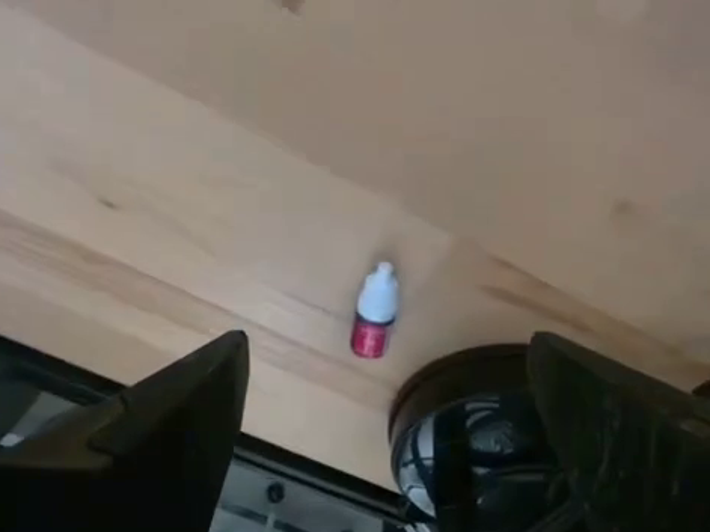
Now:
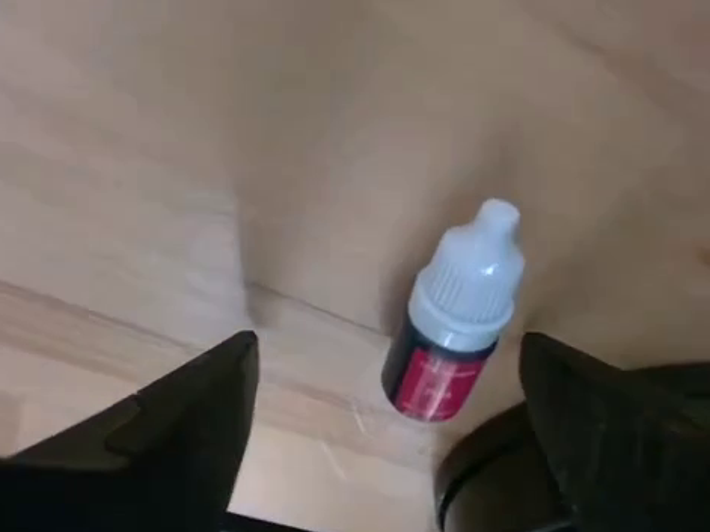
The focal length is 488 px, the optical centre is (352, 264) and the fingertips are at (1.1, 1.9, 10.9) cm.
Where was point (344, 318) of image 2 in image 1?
[328, 311]
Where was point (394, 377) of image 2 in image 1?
[352, 337]
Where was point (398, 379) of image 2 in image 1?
[353, 337]
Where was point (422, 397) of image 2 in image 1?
[363, 345]
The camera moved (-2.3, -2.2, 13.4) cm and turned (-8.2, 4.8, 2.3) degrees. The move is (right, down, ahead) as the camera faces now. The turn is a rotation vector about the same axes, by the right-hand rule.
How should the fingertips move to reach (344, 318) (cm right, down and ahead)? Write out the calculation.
Same point in image 1: (328, 311)
Lens distortion: small
Corrected for the turn = (328, 311) rotated by (8.2, -4.8, -2.3) degrees = (287, 243)
Parallax in y = 243 - 318 = -75 px
Pixels from centre = 243 - 264 = -21 px
Depth = (focal length · move down - pixels from centre · move ahead) / parallax = (488 · (-2.2) - (-21) · 13.4) / (-75) = (-1073.6 - (-281.4)) / (-75) = -792.2 / (-75) = 10.6 cm
Right of the camera = (x - centre x) · depth / focal length = (344 - 352) · 10.6 / 488 = -0.2 cm
Down from the camera = (y - centre y) · depth / focal length = (318 - 264) · 10.6 / 488 = 1.2 cm
From the fingertips = (right, down, depth) - fingertips = (-0.2, 1.2, 10.6) - (1.1, 1.9, 10.9) = (-1.3, -0.7, -0.3) cm
Between the fingers? yes
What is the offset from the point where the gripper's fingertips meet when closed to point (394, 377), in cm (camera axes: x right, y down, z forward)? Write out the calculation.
Same point in image 1: (352, 337)
Lens distortion: small
Corrected for the turn = (352, 337) rotated by (8.2, -4.8, -2.3) degrees = (313, 267)
Parallax in y = 267 - 377 = -110 px
Pixels from centre = 267 - 264 = 3 px
Depth = (focal length · move down - pixels from centre · move ahead) / parallax = (488 · (-2.2) - 3 · 13.4) / (-110) = (-1073.6 - 40.2) / (-110) = -1113.8 / (-110) = 10.1 cm
Right of the camera = (x - centre x) · depth / focal length = (394 - 352) · 10.1 / 488 = 0.9 cm
Down from the camera = (y - centre y) · depth / focal length = (377 - 264) · 10.1 / 488 = 2.3 cm
From the fingertips = (right, down, depth) - fingertips = (0.9, 2.3, 10.1) - (1.1, 1.9, 10.9) = (-0.2, 0.4, -0.8) cm
Between the fingers? yes
